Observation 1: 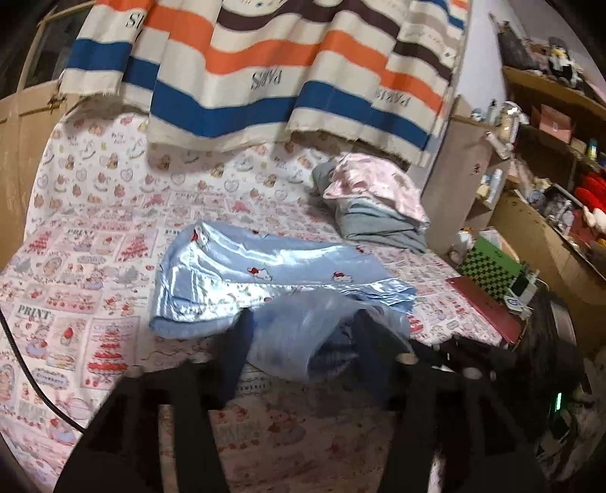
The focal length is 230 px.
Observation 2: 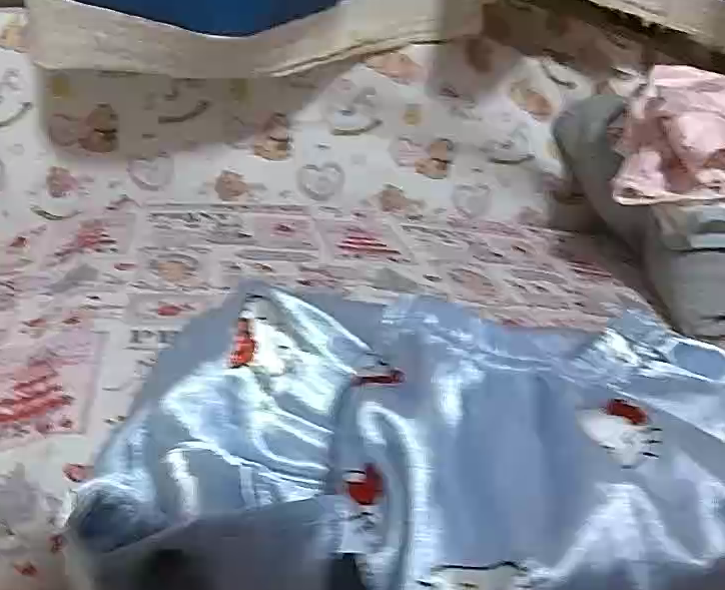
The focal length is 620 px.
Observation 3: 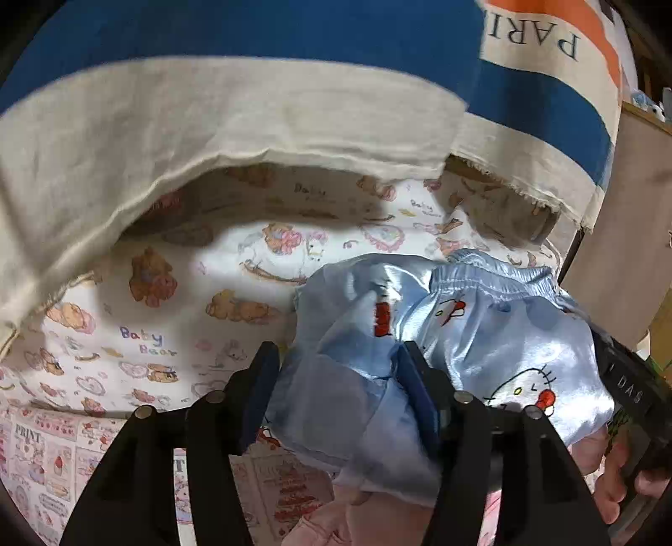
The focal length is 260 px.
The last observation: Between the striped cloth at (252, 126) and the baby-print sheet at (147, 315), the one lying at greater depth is the baby-print sheet.
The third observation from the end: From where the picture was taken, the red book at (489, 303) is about 45.8 cm away.
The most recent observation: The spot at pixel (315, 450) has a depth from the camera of 7.6 cm.
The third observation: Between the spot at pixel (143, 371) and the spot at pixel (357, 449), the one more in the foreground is the spot at pixel (357, 449).
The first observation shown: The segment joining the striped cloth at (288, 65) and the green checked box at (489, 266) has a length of 75.8 cm.
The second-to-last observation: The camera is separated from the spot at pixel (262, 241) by 37.7 cm.
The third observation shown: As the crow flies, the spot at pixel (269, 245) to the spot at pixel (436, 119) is 11.2 cm.
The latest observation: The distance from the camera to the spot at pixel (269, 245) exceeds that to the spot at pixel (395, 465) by 8.6 cm.
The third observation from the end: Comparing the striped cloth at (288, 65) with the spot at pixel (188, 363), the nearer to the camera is the spot at pixel (188, 363).
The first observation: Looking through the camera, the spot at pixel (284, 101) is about 44.6 cm away.
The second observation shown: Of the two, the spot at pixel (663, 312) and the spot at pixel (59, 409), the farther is the spot at pixel (663, 312).
